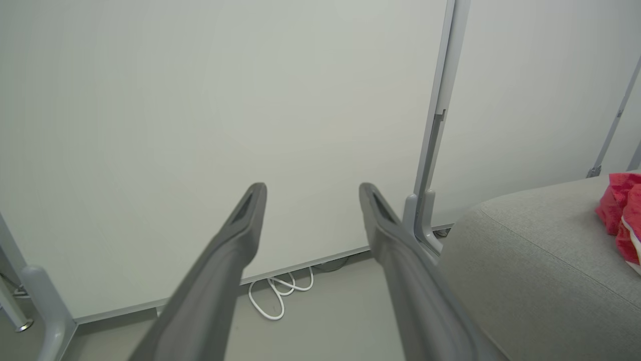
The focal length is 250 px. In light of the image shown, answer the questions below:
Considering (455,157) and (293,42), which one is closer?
(293,42)

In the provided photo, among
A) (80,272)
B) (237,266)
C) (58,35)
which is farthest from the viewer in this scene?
(80,272)

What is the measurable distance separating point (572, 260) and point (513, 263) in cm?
8.4

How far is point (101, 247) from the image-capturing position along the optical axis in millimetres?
505

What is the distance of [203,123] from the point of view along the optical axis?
19.27 inches

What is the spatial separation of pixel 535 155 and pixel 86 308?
1.51m

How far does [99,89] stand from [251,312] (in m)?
0.61

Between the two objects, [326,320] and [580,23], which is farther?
[580,23]

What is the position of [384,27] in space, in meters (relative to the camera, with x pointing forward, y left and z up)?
(0.548, -0.150, 0.327)

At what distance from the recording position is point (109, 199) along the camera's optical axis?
478 mm

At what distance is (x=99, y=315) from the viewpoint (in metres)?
0.56

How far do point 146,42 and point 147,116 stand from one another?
0.13 meters

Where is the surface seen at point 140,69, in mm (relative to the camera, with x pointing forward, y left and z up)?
(422, 312, 181)

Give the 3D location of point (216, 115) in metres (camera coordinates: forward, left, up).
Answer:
(0.493, 0.205, 0.116)

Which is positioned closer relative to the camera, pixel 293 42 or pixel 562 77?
pixel 293 42

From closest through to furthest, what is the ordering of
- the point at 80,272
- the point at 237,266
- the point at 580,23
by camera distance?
the point at 237,266 < the point at 80,272 < the point at 580,23

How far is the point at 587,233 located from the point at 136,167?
82.7 cm

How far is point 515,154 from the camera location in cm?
90.1

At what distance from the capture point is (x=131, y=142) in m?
0.46

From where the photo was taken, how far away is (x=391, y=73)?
0.60 meters

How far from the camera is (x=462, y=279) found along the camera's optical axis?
1.728 feet

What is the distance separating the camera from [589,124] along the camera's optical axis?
1012 millimetres

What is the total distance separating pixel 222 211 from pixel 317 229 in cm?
26.1
